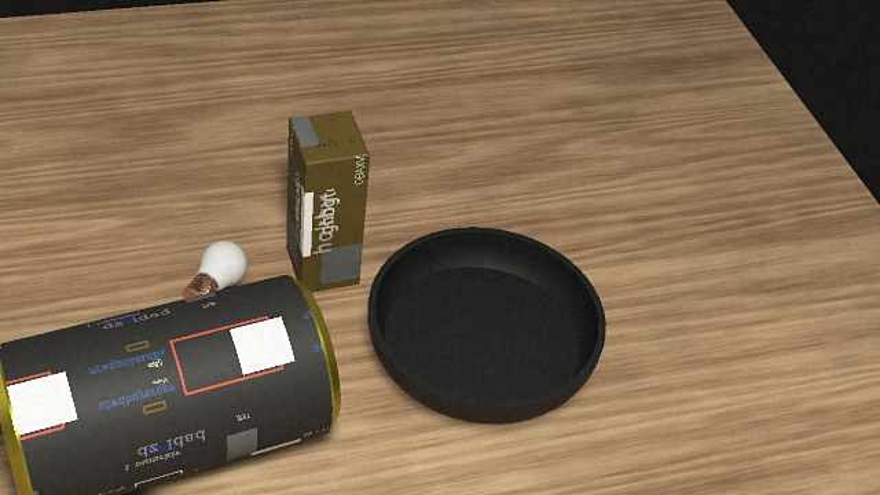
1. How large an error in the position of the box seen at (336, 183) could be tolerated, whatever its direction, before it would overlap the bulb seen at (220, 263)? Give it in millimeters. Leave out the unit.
21
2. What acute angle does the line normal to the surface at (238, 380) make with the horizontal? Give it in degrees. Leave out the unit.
47
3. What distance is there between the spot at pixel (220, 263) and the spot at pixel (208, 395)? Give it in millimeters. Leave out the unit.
109
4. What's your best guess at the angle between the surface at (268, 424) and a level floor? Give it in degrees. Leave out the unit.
79
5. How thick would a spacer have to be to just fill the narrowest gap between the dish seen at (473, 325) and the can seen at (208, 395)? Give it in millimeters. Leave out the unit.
30
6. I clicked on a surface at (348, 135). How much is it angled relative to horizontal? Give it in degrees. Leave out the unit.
0
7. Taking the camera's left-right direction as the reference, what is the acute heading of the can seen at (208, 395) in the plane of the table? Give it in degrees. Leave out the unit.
24
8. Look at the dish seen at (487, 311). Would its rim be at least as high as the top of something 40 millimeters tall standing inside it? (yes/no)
No.
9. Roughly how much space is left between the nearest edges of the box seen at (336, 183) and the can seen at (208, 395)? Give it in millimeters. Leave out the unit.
32
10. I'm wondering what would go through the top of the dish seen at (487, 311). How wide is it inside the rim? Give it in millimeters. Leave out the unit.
98
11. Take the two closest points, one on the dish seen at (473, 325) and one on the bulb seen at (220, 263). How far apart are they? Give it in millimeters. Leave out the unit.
59
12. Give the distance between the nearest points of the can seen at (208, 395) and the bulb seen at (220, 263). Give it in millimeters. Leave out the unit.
29
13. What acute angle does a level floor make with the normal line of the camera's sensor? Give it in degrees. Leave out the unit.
45
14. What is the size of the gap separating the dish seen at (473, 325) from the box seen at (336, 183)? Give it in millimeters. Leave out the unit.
12
